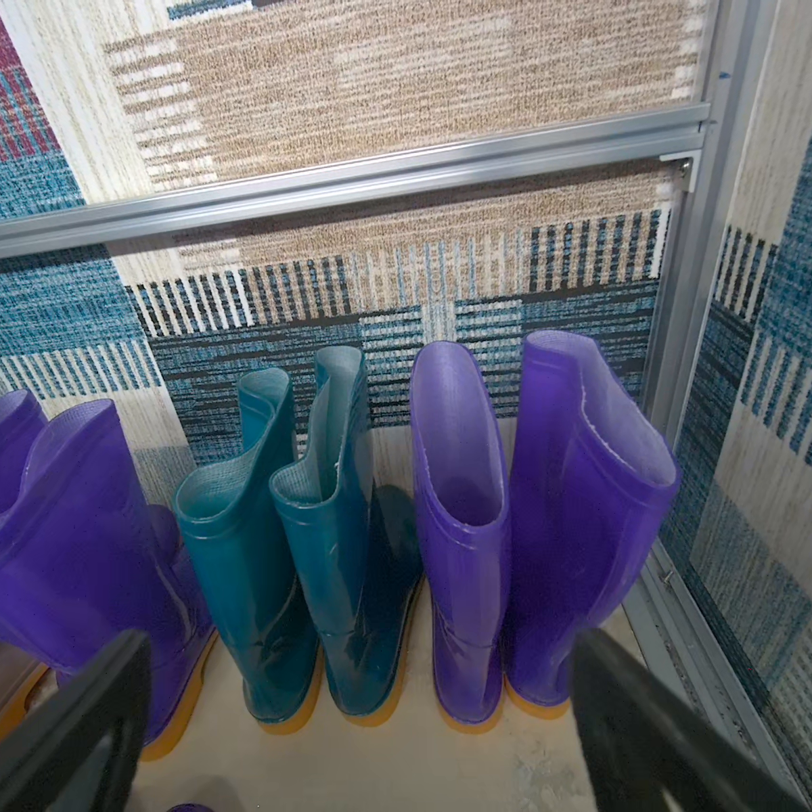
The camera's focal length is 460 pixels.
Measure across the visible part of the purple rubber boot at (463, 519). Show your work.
Real size ≈ 29.0 cm
Endpoints: (445, 342), (485, 730)
Size in the image = sqrt((485 - 445)^2 + (730 - 342)^2) = 390 px
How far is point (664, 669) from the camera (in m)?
0.405
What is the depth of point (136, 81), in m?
0.397
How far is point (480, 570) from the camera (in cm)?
23.2
